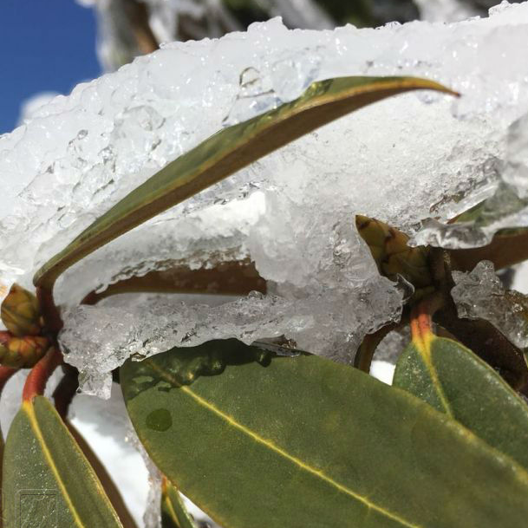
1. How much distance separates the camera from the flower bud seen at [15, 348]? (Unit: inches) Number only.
8.5
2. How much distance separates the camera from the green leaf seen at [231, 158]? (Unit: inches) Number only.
7.0
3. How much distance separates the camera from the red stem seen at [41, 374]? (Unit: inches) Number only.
8.5
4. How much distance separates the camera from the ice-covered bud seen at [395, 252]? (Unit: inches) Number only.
7.9
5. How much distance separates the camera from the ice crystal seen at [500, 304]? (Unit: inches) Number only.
7.8
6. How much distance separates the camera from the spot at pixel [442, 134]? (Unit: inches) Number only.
7.7
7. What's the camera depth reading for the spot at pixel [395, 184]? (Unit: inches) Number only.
7.9
